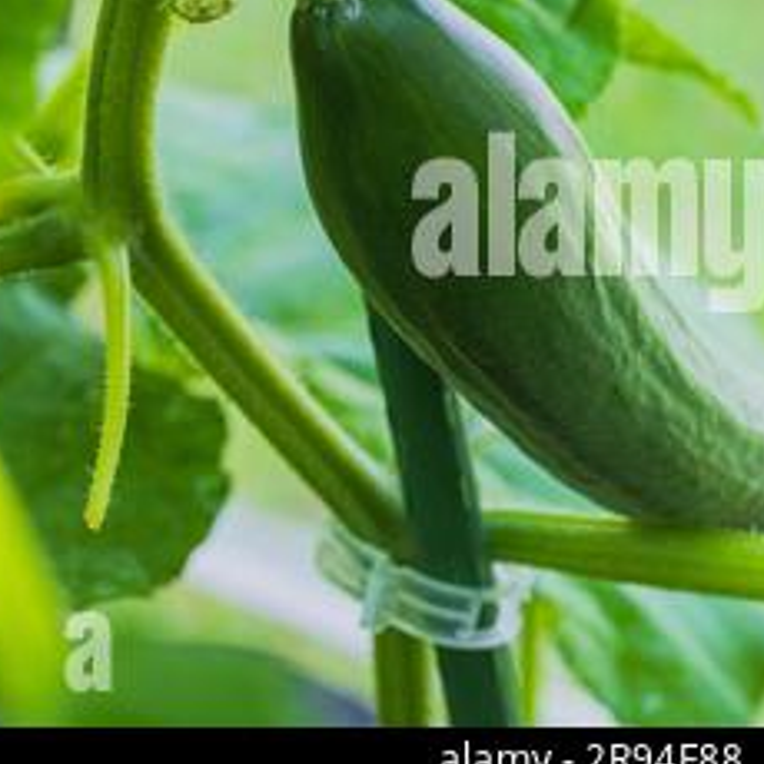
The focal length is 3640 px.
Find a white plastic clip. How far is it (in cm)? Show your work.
Location: (423, 596)
Opposite edges: (317, 563), (519, 626)
Span in the image = √((519 − 317)² + (626 − 563)²) = 212 px
Real span ≈ 3.5 cm
Depth = focal length × real span ÷ span in the image = 3640 × 3.5 ÷ 212 = 60.1 cm
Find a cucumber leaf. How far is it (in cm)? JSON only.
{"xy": [536, 4], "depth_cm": 61.6}
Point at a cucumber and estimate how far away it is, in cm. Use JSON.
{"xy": [519, 327], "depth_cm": 52.4}
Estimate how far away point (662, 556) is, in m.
0.57
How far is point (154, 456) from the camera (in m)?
0.65
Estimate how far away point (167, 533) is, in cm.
64.6
